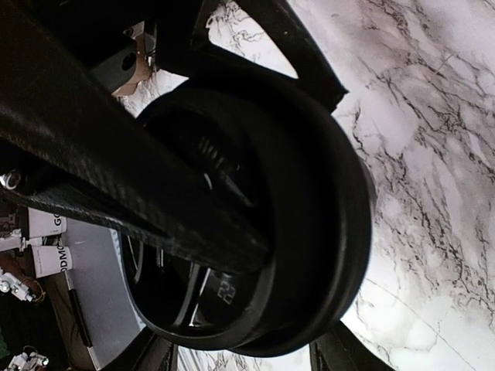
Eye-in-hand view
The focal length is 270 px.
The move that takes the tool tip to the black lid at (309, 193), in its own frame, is 0.01 m right, 0.06 m up and 0.02 m back.
